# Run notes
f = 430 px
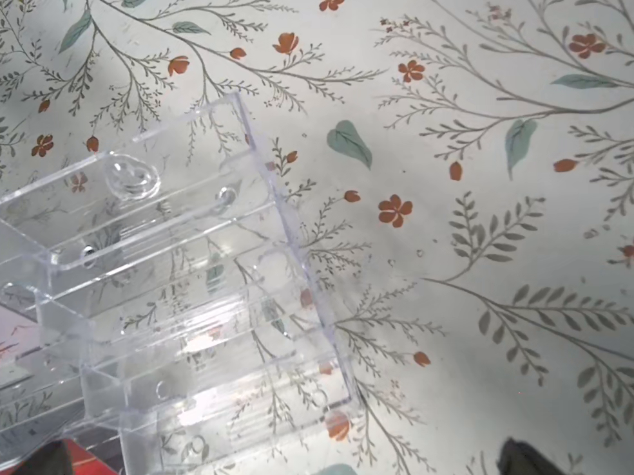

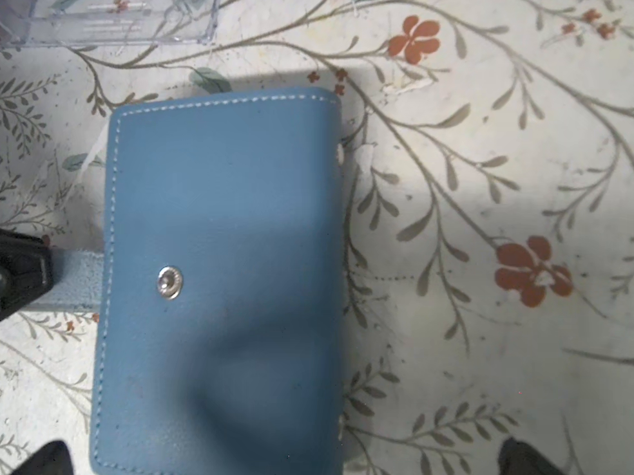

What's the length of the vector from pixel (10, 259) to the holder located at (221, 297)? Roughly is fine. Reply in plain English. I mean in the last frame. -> It's about 0.08 m.
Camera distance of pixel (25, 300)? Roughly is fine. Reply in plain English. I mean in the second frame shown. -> I'd say 0.14 m.
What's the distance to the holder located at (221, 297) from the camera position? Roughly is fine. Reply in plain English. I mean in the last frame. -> It's 0.12 m away.
